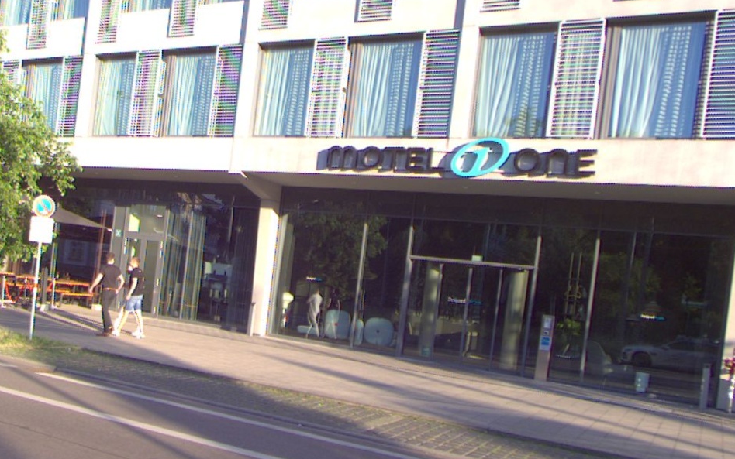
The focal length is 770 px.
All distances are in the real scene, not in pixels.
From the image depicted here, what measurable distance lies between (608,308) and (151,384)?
56749mm

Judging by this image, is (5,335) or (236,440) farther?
(5,335)

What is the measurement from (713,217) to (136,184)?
1602 cm

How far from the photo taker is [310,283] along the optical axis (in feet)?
104

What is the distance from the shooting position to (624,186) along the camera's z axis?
1662 cm

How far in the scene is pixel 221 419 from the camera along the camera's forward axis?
9685mm

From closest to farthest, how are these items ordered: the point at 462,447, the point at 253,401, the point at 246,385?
the point at 462,447, the point at 253,401, the point at 246,385

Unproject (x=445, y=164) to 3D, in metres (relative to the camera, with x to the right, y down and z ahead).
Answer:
(1.66, -1.36, 17.87)

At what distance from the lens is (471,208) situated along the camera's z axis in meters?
19.9

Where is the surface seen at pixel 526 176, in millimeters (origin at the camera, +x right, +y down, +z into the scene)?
(3263, -1048, 17117)

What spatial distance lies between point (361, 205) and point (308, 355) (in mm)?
4807

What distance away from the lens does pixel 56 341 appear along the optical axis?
48.6 feet

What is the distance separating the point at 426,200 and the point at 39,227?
9937mm

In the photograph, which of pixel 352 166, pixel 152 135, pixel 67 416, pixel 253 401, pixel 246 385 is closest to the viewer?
pixel 67 416

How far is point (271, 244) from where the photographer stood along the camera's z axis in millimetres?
21574

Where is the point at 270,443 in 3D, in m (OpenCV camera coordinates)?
(-1.12, 2.36, 8.57)

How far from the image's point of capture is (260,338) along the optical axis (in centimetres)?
2116

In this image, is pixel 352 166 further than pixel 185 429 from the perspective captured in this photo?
Yes

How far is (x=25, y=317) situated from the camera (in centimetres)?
1889

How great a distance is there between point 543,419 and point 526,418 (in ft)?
1.09

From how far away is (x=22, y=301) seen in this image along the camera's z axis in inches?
936

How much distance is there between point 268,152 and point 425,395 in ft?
27.0

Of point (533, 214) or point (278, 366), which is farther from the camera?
point (533, 214)
